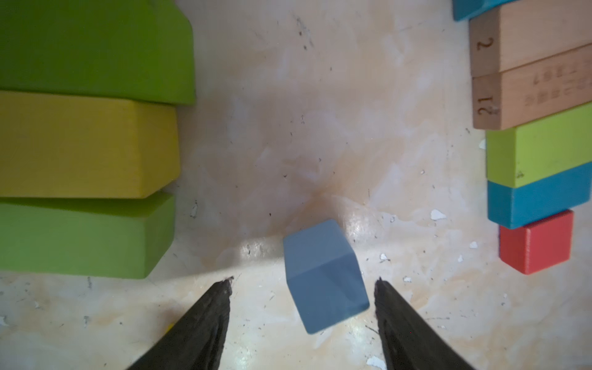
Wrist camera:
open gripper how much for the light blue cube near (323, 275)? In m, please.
0.030 m
